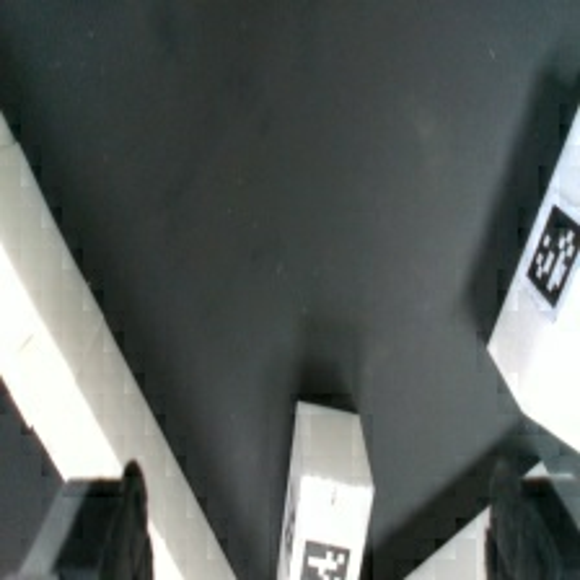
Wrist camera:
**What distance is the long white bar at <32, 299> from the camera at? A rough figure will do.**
about 14 centimeters

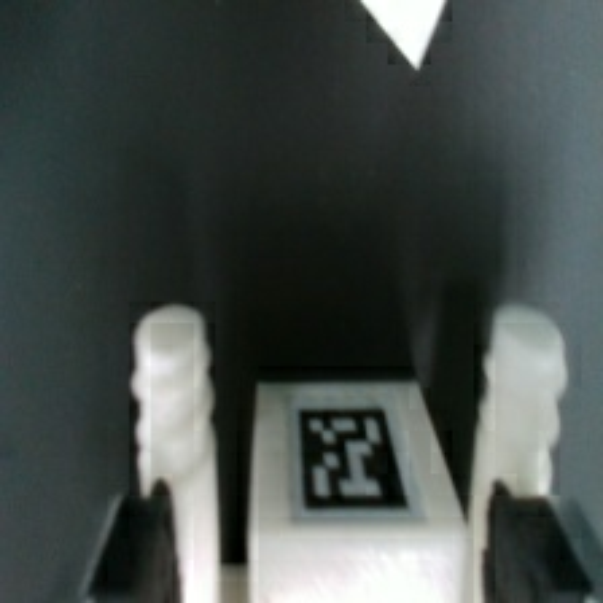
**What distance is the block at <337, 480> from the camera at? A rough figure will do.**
about 7 centimeters

